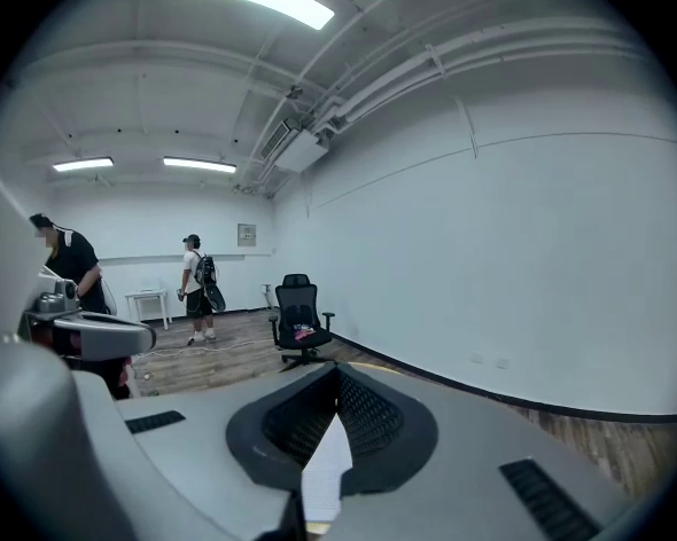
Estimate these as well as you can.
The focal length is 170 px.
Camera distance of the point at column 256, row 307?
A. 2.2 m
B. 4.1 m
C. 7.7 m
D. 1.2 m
B
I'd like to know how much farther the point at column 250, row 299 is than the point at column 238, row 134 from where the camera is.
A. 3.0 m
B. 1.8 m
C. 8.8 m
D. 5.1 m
B
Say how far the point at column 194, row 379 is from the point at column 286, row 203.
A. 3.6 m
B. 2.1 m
A
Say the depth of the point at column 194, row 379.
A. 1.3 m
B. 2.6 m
A
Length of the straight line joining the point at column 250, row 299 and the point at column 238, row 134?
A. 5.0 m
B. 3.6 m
B
